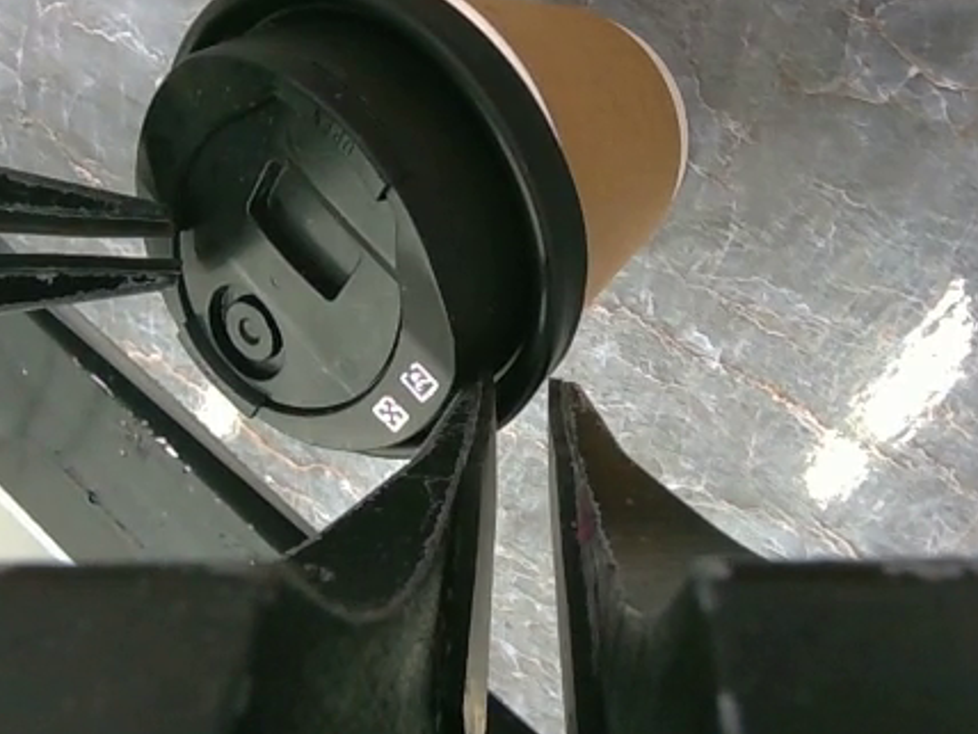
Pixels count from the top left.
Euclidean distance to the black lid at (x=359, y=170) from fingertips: 48 millimetres
